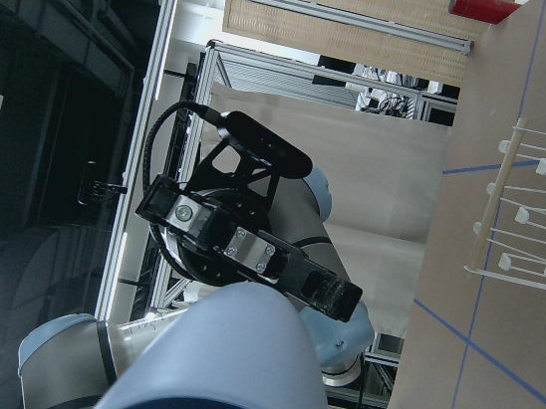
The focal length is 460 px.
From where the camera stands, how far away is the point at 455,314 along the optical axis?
1107 mm

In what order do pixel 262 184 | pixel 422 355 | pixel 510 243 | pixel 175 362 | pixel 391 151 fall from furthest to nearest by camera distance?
pixel 391 151
pixel 422 355
pixel 510 243
pixel 262 184
pixel 175 362

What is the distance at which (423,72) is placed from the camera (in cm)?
182.6

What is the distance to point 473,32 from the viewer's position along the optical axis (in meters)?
1.716

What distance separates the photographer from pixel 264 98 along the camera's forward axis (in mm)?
1965

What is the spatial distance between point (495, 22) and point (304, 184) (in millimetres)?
1009

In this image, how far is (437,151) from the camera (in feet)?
6.208

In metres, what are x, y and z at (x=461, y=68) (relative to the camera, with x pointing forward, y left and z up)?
(1.798, -0.749, 0.542)

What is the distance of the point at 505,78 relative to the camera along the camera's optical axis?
1098 millimetres

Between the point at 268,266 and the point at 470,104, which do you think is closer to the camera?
the point at 268,266

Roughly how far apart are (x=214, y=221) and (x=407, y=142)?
1746 millimetres

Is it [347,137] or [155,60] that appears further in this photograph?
[347,137]

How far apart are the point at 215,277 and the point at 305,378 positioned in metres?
0.250

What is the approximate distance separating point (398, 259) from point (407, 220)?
6.65 inches

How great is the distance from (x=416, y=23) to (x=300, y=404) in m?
1.852

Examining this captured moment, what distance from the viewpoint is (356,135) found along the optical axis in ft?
6.330

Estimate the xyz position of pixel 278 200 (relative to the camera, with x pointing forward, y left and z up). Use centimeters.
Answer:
(48.8, -0.6, 0.4)

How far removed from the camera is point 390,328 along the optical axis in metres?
1.920

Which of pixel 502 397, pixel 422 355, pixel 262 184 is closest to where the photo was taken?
pixel 262 184

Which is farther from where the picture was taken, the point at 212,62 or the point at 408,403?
the point at 212,62

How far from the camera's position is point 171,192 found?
287 mm

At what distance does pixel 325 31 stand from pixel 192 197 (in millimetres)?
1684

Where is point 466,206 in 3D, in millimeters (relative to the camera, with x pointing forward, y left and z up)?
(1170, -499, -5)
